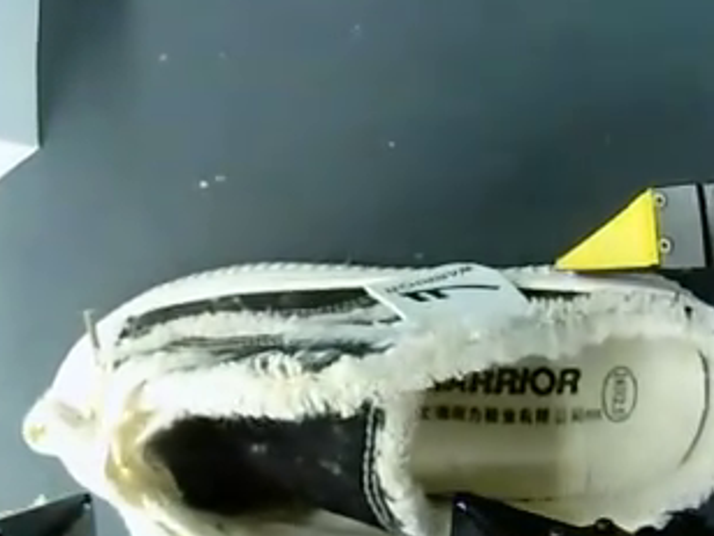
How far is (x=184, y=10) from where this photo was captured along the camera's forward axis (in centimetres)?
21.7

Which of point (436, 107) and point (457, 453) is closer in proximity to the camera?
point (457, 453)

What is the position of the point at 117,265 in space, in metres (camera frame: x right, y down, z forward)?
(-0.117, -0.003, 0.221)

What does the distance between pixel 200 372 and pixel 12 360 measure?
23.6 centimetres

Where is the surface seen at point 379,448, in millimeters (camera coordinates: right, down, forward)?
(5, 38, 99)

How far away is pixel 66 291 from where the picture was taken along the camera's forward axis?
23.2 centimetres

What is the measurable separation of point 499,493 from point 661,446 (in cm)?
5.6

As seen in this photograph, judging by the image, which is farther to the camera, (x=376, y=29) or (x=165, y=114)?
(x=165, y=114)

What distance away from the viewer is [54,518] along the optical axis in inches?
3.01

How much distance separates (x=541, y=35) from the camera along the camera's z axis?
168 millimetres

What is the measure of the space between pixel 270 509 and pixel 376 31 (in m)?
0.184

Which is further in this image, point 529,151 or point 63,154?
point 63,154

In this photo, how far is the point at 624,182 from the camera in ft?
0.519

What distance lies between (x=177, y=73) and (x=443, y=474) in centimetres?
21.0

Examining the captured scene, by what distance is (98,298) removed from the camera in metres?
0.225

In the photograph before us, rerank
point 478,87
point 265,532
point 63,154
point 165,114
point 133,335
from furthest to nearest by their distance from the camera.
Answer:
point 63,154 > point 165,114 > point 478,87 > point 133,335 > point 265,532

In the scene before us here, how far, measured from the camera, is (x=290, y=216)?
19.5 centimetres

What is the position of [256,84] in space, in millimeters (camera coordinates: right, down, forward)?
(-41, -82, 203)

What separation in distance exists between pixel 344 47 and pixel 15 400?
0.278 metres

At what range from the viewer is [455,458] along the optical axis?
0.149 m

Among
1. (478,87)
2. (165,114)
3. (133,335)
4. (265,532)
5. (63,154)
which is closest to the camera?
(265,532)

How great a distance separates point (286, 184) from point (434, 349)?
127mm

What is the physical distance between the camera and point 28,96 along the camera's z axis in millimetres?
242
